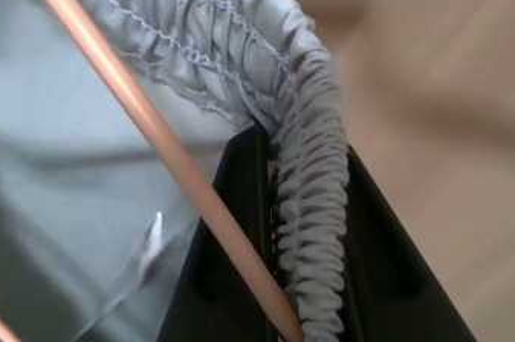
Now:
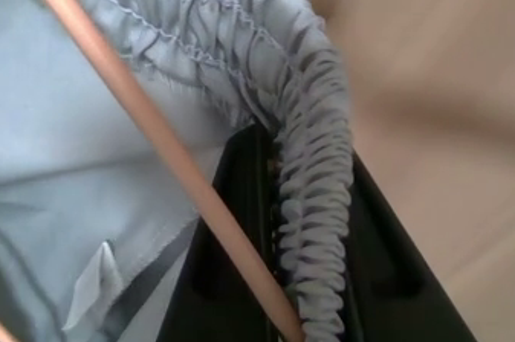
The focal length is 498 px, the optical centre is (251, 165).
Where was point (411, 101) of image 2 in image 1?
[436, 107]
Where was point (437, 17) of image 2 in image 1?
[460, 30]
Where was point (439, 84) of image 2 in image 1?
[461, 93]
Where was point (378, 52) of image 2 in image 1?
[406, 59]
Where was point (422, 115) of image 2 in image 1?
[446, 121]
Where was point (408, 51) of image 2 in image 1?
[433, 59]
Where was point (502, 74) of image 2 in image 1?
out of view
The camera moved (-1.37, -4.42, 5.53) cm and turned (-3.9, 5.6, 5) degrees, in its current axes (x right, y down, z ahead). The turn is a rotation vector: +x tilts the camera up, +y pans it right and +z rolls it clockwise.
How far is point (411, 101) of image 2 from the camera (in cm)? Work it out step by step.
Match in image 1: (436, 107)
Lens distortion: small
Corrected for the turn = (436, 107) rotated by (3.9, -5.6, -5) degrees = (377, 61)
Disparity in y = 61 - 101 = -40 px
Pixels from centre = 61 - 165 = -104 px
Depth = (focal length * move down - pixels from centre * move ahead) / disparity = (498 * (-4.42) - (-104) * 5.53) / (-40) = (-2201.16 - (-575.12)) / (-40) = -1626.04 / (-40) = 40.7 cm
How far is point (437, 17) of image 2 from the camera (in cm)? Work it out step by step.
Match in image 1: (460, 30)
Lens distortion: small
Corrected for the turn = (460, 30) rotated by (3.9, -5.6, -5) degrees = (395, -17)
Disparity in x = 395 - 437 = -42 px
Pixels from centre = 395 - 251 = 144 px
Depth = (focal length * move right - pixels from centre * move ahead) / disparity = (498 * (-1.37) - 144 * 5.53) / (-42) = (-682.26 - 796.32) / (-42) = -1478.58 / (-42) = 35.2 cm
